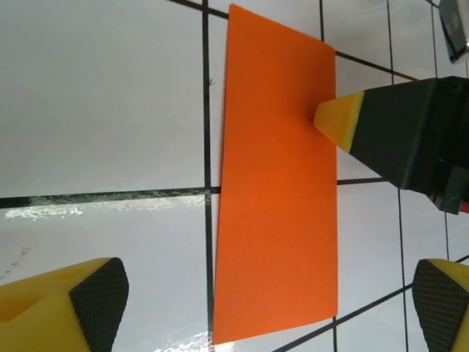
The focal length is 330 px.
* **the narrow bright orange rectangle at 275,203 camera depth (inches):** 8.1
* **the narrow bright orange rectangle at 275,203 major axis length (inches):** 7.6
